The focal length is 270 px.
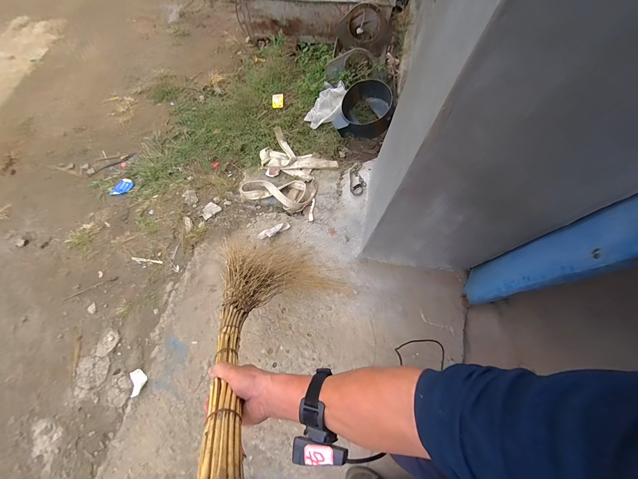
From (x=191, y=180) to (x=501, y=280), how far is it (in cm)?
155.0

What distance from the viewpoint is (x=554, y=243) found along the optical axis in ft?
2.59

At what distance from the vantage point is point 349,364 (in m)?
1.16

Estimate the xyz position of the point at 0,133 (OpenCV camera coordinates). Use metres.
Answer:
(-1.798, -0.597, 1.532)

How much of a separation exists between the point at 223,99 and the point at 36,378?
5.518 feet

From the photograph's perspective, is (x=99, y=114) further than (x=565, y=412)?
Yes

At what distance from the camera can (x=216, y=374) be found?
42.4cm

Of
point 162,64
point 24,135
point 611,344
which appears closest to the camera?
point 611,344

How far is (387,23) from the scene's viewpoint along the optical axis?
1.68 metres

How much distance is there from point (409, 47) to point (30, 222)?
239.9 centimetres

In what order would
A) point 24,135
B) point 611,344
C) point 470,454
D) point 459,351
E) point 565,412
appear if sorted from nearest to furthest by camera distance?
1. point 565,412
2. point 470,454
3. point 459,351
4. point 611,344
5. point 24,135

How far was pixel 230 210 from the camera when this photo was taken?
1456 millimetres

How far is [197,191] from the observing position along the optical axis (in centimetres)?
149.6

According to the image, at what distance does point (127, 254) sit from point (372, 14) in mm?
1962

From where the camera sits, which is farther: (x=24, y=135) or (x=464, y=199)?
(x=24, y=135)

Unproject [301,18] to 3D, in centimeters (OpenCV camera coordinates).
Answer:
(-11.4, -140.0, 172.5)

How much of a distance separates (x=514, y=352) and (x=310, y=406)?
128.3 cm

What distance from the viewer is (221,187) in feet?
4.90

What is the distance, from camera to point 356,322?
1.21 metres

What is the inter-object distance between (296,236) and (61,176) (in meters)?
1.34

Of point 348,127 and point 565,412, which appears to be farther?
point 348,127

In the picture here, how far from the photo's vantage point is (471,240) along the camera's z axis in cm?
97.5

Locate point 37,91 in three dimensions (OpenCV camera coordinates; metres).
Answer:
(-1.699, -0.894, 1.639)
